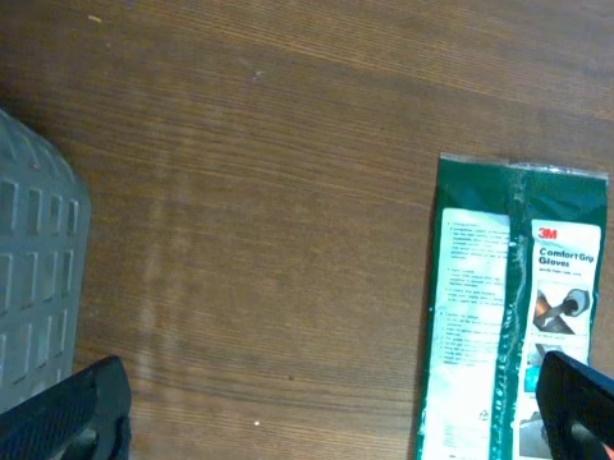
Measured at the fingertips, my distance to the grey perforated bin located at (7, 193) is 0.20 m.
